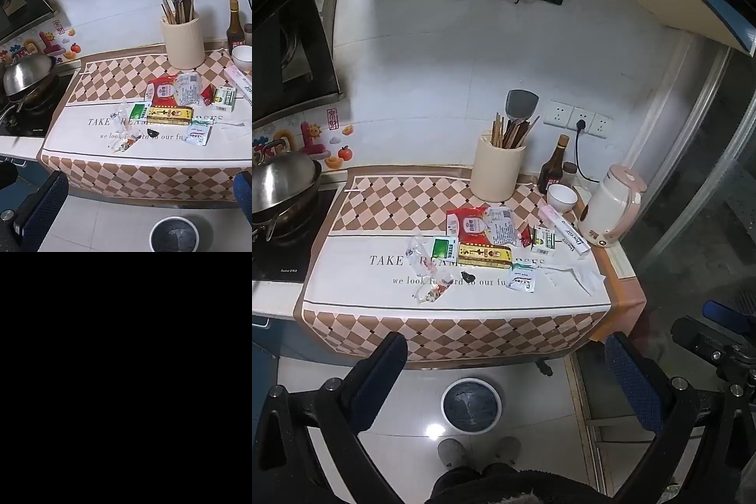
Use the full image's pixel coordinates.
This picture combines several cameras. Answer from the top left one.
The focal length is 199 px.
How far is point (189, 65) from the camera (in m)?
0.768
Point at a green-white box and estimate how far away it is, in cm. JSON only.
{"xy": [225, 98], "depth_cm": 62.6}
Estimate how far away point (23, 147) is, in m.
0.773
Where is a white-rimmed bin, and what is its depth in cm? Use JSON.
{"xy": [174, 239], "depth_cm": 100.4}
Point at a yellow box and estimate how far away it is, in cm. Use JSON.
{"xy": [169, 114], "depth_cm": 65.4}
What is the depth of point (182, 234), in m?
1.008
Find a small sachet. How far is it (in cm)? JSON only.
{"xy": [196, 136], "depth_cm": 57.8}
